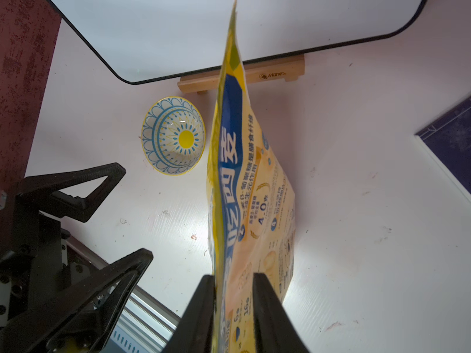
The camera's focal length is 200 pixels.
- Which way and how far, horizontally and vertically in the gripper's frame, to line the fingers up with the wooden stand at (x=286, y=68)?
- In the tool frame, pointing the fingers straight at the wooden stand at (x=286, y=68) calls for a shift of 7.3 centimeters to the right and 8.6 centimeters up.
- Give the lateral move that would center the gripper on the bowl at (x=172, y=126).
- The lateral offset of the bowl at (x=172, y=126) from the gripper fingertips is 11.3 centimeters to the left.
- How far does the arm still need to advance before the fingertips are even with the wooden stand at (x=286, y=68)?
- Along the tool axis, the wooden stand at (x=286, y=68) sits beyond the tool tip by 24.1 centimeters.
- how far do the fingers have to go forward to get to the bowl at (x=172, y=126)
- Counting only the direction the gripper points, the bowl at (x=172, y=126) is ahead of the jaw tips by 30.5 centimeters.
